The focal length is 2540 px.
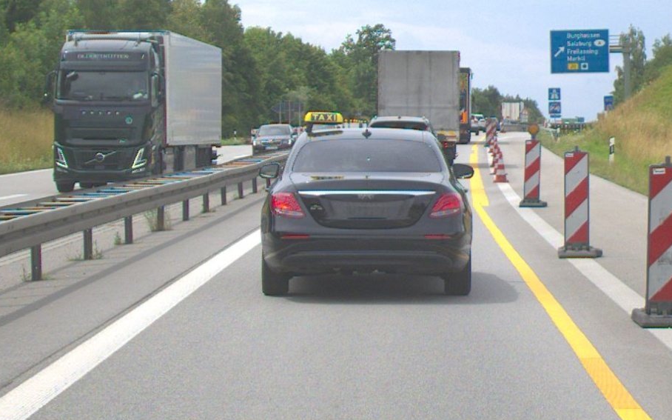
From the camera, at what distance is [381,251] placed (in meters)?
20.4

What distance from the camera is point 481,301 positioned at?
21256 mm

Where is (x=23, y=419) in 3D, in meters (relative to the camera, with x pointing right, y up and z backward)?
(-1.60, -1.07, -13.07)

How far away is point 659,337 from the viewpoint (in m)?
18.0

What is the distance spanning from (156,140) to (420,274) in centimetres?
4190

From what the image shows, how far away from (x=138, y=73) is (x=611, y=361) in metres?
48.9

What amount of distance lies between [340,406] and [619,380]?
211cm

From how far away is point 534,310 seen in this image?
20254 mm

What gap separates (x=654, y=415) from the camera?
1320 centimetres

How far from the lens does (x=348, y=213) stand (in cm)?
2022

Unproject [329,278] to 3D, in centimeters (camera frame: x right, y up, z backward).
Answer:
(-5, -56, -2089)

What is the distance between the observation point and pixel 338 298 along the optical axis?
2185 centimetres

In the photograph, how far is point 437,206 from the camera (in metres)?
20.5

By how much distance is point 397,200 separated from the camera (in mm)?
20621

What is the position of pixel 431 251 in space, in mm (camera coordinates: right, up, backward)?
(781, -334, -20598)
